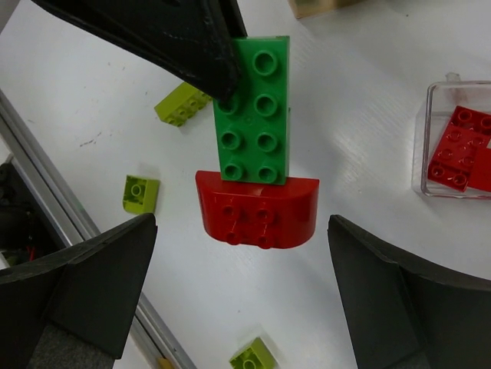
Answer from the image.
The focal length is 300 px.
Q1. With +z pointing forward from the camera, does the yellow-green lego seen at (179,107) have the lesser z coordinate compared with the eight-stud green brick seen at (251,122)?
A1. No.

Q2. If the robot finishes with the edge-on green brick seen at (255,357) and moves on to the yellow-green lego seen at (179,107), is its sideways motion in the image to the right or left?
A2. Left.

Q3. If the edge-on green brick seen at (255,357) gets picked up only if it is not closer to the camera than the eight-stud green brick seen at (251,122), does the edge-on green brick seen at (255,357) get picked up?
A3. Yes.

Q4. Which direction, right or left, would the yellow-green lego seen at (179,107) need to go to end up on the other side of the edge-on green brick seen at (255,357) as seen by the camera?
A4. Right.

